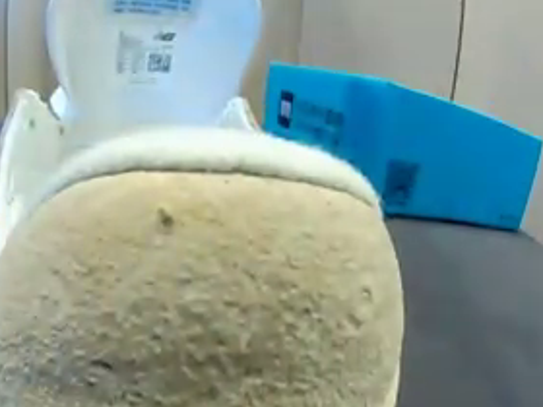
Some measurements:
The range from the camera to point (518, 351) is 24 centimeters.
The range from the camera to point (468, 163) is 46 centimeters.
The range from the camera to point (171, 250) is 4 centimeters.
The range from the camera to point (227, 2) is 14 centimeters.
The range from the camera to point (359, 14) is 186 centimeters.
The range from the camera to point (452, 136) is 44 centimeters.
